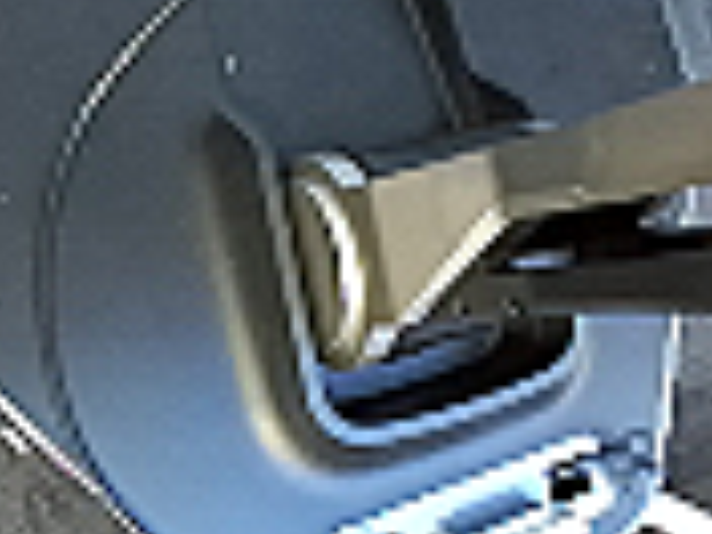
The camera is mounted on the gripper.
> Estimate the camera's range to the spot at 627,384.
It's roughly 55.9 centimeters from the lens.
> How far is the spot at 521,109 from where the picture was taken?
The spot at 521,109 sits about 54.1 centimeters away.
> How much extra distance from the camera does the spot at 93,20 have compared with the spot at 465,206?
Something like 10.6 centimeters.
